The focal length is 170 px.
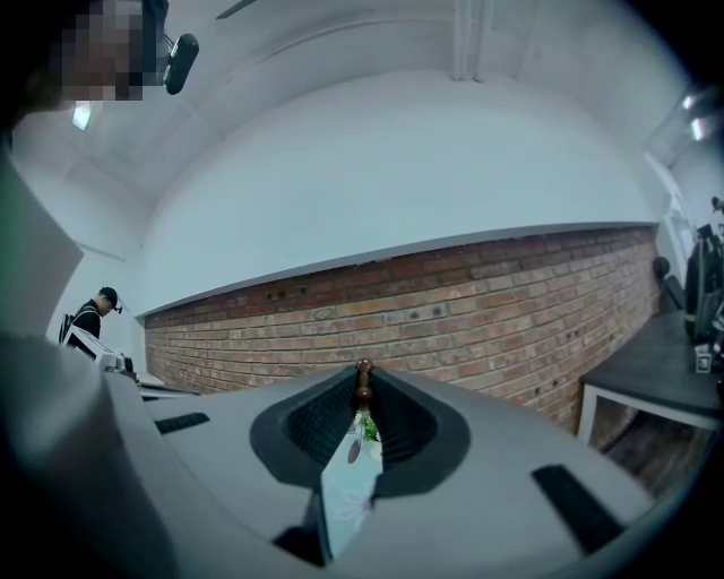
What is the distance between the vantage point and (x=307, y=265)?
1.940ft

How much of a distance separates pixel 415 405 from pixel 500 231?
66.0 centimetres

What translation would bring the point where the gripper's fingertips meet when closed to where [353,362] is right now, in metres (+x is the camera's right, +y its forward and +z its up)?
(-0.028, 0.510, -0.238)

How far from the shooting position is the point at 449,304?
1.913 feet

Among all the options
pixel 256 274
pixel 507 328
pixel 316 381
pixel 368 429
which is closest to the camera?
pixel 316 381

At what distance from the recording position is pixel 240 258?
2.206 feet

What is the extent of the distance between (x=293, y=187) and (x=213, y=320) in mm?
891

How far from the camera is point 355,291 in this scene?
66.9cm

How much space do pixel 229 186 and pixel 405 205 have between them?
1118 millimetres

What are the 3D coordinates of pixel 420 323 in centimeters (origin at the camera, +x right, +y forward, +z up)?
(20.8, 59.3, -13.8)

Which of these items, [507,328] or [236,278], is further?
[236,278]

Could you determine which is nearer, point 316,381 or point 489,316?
point 316,381

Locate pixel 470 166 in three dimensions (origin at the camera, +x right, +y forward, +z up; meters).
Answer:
(0.421, 0.524, 0.469)

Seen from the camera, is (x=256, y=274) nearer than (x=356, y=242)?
No

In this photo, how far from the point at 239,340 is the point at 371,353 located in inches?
27.12

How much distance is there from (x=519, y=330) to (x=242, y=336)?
4.064ft

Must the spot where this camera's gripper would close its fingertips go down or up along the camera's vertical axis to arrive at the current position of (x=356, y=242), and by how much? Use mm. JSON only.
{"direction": "up", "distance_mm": 199}

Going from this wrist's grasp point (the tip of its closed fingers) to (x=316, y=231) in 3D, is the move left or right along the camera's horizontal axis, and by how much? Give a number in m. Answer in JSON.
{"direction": "left", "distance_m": 0.166}

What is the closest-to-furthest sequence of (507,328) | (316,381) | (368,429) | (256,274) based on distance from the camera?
(316,381) < (368,429) < (507,328) < (256,274)

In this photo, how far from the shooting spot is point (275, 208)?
0.68m

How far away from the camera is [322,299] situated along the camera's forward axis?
0.69m

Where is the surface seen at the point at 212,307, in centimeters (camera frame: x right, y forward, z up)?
(-92.5, 84.4, -12.9)

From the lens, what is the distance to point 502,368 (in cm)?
49.0

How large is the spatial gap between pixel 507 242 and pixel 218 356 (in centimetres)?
155.2

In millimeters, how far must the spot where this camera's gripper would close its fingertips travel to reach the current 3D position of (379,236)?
492

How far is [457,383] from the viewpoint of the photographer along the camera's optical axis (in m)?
0.52

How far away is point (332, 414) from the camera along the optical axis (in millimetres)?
71
